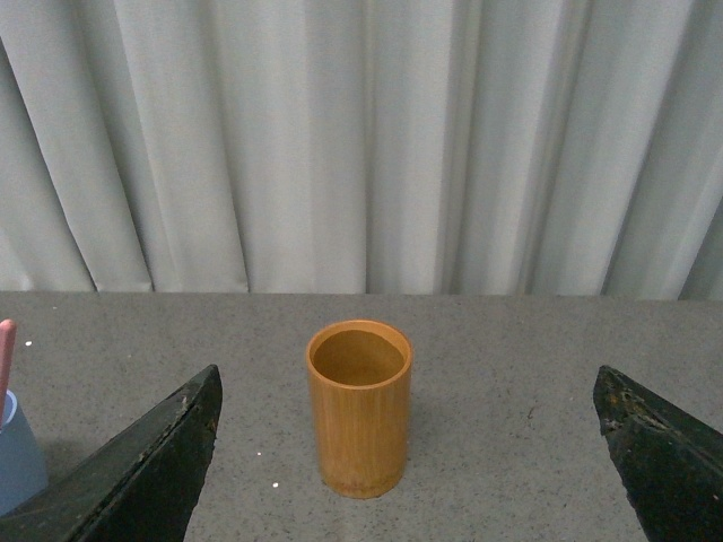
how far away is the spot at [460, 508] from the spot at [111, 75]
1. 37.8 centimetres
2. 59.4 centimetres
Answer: 2
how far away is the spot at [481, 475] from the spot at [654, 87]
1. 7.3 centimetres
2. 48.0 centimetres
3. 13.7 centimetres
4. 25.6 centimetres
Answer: 2
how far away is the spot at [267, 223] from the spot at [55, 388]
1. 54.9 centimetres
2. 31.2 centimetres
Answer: 2
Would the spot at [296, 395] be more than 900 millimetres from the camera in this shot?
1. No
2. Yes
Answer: 1
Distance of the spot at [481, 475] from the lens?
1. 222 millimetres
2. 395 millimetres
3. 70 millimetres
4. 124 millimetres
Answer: 2
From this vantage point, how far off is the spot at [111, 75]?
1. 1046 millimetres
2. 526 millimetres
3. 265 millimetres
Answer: 2
